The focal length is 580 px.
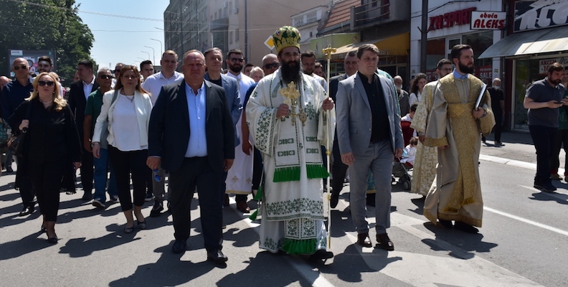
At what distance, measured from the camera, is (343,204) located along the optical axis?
837 cm

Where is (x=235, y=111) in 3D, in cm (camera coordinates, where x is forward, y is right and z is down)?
(745, -62, -41)

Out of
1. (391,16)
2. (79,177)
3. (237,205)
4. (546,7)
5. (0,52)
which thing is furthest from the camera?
(0,52)

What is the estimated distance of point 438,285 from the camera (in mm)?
4832

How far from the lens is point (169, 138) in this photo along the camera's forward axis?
5.44 m

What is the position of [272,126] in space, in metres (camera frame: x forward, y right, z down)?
(5.49, -0.11, -0.16)

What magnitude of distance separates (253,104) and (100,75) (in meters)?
3.61

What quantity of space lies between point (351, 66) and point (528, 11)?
13.3m

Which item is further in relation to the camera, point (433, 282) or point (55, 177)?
point (55, 177)

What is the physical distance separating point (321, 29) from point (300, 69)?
97.3 ft

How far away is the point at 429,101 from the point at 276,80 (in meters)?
2.09

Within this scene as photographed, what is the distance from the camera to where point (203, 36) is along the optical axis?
7769cm

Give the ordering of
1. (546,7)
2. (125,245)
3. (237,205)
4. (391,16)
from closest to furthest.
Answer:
1. (125,245)
2. (237,205)
3. (546,7)
4. (391,16)

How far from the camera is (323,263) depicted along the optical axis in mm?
5422

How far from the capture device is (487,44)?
20.6m

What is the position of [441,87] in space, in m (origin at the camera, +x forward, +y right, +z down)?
(6.62, 1.80, -0.64)

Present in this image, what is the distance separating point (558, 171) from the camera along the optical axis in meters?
10.9

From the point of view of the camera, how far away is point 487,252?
19.3 feet

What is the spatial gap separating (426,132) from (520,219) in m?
1.85

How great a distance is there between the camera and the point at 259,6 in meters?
53.8

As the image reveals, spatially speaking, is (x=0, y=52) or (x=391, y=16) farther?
(x=0, y=52)

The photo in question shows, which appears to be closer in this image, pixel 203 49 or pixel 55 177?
pixel 55 177

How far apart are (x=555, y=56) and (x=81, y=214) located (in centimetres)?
1491
